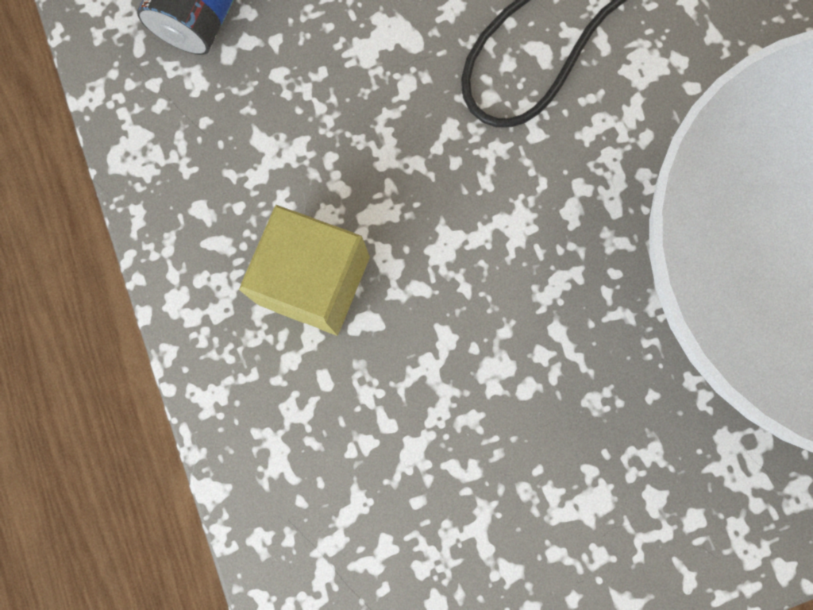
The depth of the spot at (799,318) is 12.2 inches.
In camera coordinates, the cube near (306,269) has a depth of 11.4 inches.
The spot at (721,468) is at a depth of 11.9 inches.
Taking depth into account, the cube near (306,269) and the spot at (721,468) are 7.1 inches apart.
